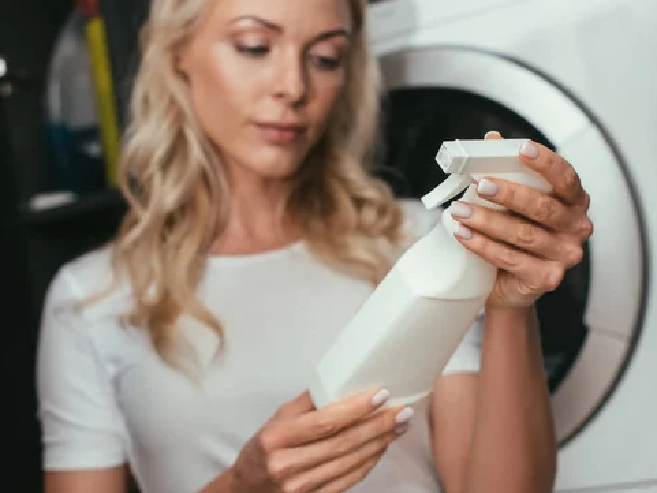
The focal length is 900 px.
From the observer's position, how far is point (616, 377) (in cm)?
76

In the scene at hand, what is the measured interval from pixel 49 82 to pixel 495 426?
0.82 meters

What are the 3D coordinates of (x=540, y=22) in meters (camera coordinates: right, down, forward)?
(0.18, -0.19, 0.78)

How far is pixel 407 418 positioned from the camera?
570mm

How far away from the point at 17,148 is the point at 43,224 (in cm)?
11

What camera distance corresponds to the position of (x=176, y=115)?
939 mm

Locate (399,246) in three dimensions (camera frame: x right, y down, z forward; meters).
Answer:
(0.07, 0.00, 0.86)

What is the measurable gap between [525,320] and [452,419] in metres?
0.22

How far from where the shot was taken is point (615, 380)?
2.49 feet

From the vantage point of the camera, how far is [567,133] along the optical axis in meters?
0.76

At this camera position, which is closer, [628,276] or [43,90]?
[628,276]

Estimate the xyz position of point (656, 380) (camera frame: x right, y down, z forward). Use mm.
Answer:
(269, 110, 739)

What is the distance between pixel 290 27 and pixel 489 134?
326 mm

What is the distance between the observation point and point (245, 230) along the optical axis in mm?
927

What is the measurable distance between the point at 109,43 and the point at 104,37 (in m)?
0.08

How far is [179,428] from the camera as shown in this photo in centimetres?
83

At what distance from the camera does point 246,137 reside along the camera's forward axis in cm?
85

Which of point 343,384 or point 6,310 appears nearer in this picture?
point 343,384

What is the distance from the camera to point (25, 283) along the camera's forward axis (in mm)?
1128

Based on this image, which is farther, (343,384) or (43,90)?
(43,90)

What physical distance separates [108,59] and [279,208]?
0.32 metres

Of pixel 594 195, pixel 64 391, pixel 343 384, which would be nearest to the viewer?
pixel 343 384

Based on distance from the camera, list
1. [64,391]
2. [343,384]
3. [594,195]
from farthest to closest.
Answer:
[64,391], [594,195], [343,384]
